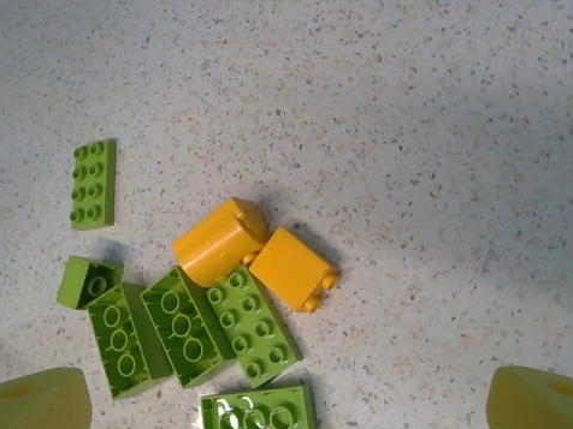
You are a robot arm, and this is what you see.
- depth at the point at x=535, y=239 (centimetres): 22.5
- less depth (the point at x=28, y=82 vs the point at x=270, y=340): point at x=270, y=340
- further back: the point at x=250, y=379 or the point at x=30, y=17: point at x=30, y=17
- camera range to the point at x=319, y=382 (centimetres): 25.3
